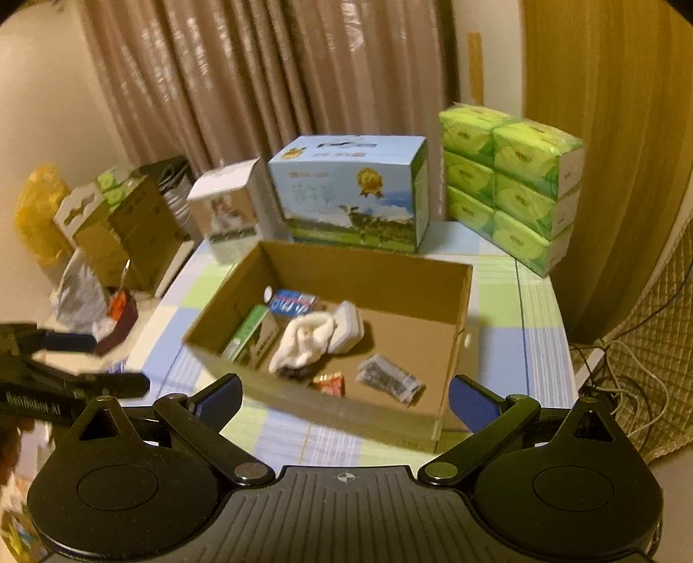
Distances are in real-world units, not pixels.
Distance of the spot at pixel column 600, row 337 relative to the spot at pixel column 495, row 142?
75.1 cm
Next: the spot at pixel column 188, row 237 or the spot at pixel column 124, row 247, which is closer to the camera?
the spot at pixel column 124, row 247
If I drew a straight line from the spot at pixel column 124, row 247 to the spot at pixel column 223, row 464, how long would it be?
129.6 cm
